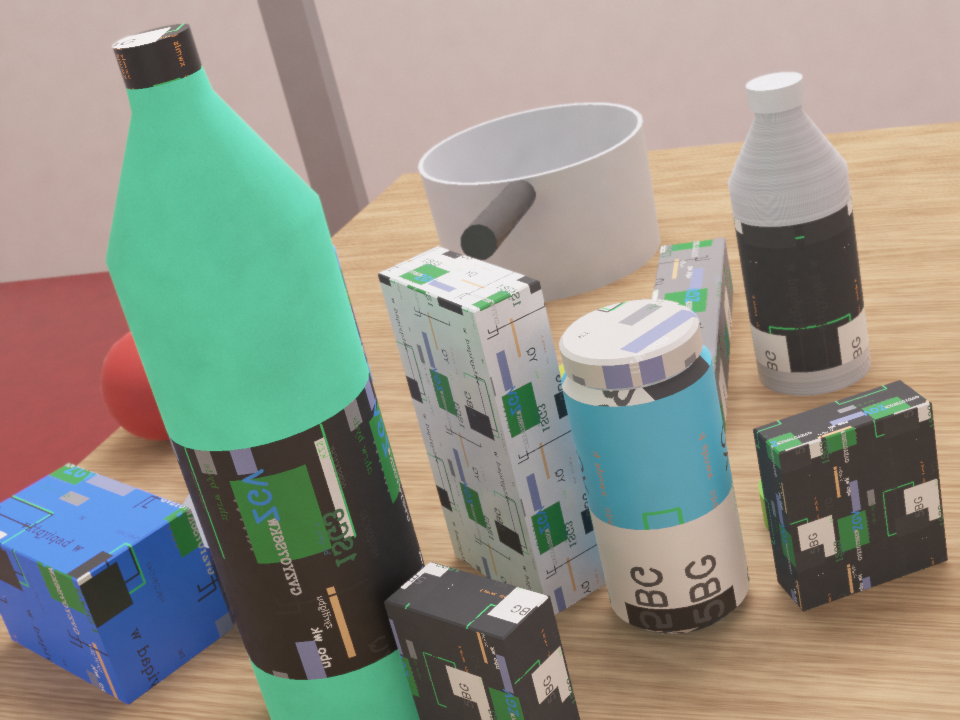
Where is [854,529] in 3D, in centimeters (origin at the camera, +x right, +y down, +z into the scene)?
(16.6, 7.5, 62.9)

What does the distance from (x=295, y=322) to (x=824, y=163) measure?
1.148ft

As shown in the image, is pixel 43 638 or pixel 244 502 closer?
pixel 244 502

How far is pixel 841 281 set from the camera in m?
0.789

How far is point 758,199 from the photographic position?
771 mm

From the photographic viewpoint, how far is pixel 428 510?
795 millimetres

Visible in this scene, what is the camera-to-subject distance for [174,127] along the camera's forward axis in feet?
1.740

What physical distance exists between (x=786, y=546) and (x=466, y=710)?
16.1 centimetres

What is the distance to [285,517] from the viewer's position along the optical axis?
1.881 feet

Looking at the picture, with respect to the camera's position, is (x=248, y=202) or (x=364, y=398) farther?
(x=364, y=398)

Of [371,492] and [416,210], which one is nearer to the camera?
[371,492]

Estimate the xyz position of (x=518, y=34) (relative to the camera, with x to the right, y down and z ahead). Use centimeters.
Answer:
(9.7, -81.6, 355.6)

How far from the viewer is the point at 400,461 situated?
854mm

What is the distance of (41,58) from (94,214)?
0.473 meters

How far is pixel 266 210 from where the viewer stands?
53.7 centimetres

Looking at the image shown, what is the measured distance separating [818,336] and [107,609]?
0.409 meters

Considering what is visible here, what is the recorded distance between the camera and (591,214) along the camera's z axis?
100.1 centimetres
